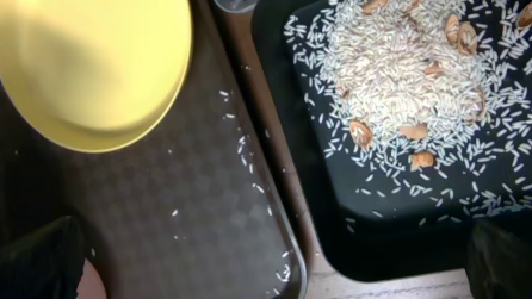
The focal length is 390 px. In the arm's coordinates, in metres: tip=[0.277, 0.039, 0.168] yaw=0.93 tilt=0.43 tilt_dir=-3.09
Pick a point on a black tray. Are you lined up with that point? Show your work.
Black tray: at (394, 249)
Spot straight below the gripper: (345, 138)
Offset right in the image ~ 0.034 m
Offset up in the image ~ -0.072 m
Image right, in the arm's axes = (cos(yaw), sin(yaw)) = (cos(0.93), sin(0.93)) = (0.598, 0.802)
Image up, in the arm's axes = (-sin(yaw), cos(yaw)) = (-0.802, 0.598)
Move = offset right * image right + offset up * image up = 0.034 * (0.598, 0.802) + (-0.072) * (-0.802, 0.598) = (0.078, -0.016) m
New position = tip + move = (0.277, 0.039) + (0.078, -0.016) = (0.355, 0.023) m
Length of the move = sqrt(0.078**2 + (-0.016)**2) = 0.080 m
Lined up (within 0.02 m)? 0.080 >= 0.02, so no
